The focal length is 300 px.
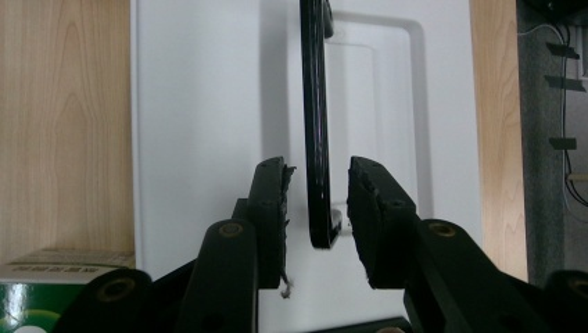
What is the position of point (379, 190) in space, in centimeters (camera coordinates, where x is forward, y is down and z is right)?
(8.2, 0.7, 2.3)

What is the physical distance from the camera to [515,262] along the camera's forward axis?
1.148 ft

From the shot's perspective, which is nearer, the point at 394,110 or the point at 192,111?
the point at 192,111

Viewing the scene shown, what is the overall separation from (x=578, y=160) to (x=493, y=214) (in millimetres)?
1284

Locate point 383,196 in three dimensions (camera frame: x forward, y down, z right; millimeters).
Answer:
(79, 8, 24)

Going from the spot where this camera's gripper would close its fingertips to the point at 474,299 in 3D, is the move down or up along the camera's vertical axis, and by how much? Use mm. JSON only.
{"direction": "down", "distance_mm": 16}

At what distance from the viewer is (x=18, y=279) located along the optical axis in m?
0.17

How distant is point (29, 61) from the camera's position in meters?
0.24

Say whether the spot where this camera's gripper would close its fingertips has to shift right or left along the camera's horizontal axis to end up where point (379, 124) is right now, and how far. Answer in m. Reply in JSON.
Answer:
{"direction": "right", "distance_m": 0.037}

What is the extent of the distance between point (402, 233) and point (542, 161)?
145.3cm

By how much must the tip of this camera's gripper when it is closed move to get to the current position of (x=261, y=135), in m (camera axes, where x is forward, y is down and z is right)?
(0.035, -0.022, -0.024)

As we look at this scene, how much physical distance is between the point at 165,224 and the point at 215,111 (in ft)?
0.18

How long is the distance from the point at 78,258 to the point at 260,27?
0.699 feet

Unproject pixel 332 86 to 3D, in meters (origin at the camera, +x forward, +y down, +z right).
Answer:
(0.155, -0.041, 0.020)

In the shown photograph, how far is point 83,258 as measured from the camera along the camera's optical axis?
22.4cm

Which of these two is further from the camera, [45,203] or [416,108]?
[45,203]

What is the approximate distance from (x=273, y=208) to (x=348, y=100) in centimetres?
9.9

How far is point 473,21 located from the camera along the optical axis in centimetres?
34.7

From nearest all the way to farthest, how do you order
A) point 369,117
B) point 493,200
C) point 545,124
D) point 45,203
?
point 369,117 < point 45,203 < point 493,200 < point 545,124

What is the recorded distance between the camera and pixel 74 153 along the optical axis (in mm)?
245

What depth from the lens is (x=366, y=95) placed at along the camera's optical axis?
160 millimetres

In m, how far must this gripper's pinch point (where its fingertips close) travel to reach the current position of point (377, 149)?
0.06

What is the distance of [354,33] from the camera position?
158 mm

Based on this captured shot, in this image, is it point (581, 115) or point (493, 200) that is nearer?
point (493, 200)

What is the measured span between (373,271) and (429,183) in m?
0.10

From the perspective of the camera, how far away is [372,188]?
0.281 ft

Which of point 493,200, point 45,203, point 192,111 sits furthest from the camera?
point 493,200
